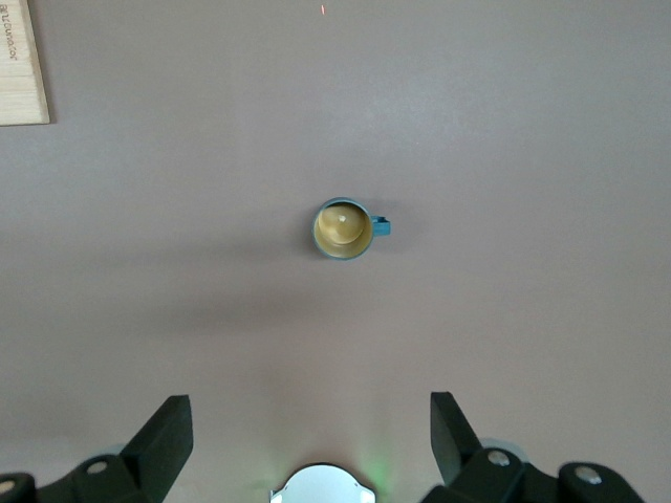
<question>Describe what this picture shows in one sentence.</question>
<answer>A blue mug with a yellowish inside sits on a plain greyish surface, with black gripper fingers at the bottom of the view and the corner of a pale wooden board at the top left.</answer>
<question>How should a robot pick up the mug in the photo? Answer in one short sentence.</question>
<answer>Grip it gently by the handle or rim and keep it upright.</answer>
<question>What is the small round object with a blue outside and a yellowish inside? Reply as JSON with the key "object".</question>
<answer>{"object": "mug"}</answer>
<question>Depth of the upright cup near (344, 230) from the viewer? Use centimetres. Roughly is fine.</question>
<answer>63 cm</answer>
